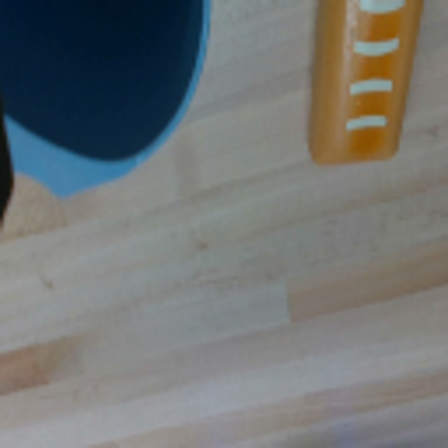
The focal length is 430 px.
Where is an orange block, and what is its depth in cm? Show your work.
Position in the image: (362, 71)
Endpoints: (312, 77), (406, 84)
Size in the image = √((406 - 312)² + (84 - 77)²) = 94 px
Actual size ≈ 4.6 cm
Depth = focal length · actual size / size in the image = 430 · 4.6 / 94 = 21.0 cm
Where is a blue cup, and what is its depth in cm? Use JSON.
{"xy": [96, 78], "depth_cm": 15.5}
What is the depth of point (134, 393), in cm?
36.4
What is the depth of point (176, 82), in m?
0.129
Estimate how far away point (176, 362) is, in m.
0.348
